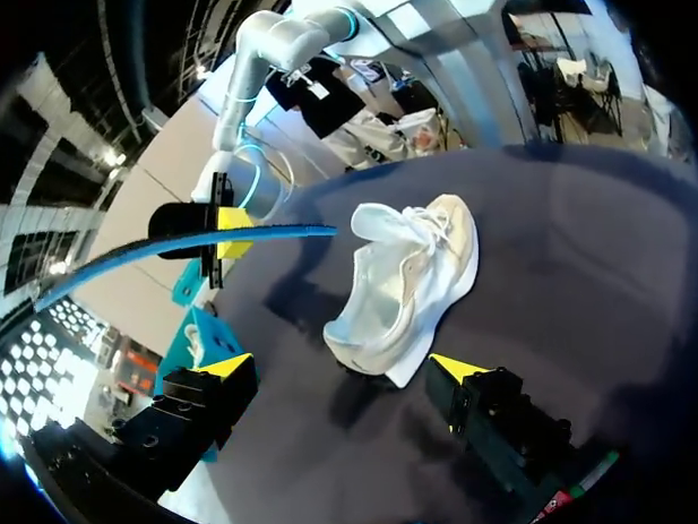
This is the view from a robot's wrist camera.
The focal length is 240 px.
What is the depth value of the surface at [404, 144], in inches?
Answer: I'd say 62.7 inches.
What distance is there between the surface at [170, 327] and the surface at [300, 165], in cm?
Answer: Close to 218.2 centimeters.
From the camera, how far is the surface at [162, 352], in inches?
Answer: It's about 76.6 inches away.
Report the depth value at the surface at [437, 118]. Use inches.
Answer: It's 75.6 inches away.
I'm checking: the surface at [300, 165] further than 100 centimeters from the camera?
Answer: yes
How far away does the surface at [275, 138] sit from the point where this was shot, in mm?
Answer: Estimated at 1963 millimeters.
